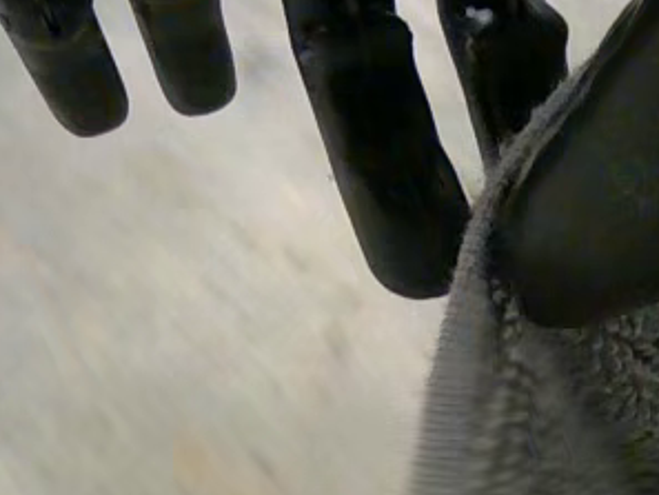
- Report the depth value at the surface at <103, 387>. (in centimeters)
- It's roughly 66.6 centimeters from the lens.
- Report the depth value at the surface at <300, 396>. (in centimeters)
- It's roughly 62.0 centimeters from the lens.
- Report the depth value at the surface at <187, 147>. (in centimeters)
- It's roughly 74.4 centimeters from the lens.
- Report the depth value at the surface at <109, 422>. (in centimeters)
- It's roughly 65.2 centimeters from the lens.
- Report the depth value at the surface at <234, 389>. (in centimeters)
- It's roughly 63.6 centimeters from the lens.
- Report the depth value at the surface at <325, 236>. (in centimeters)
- It's roughly 67.4 centimeters from the lens.
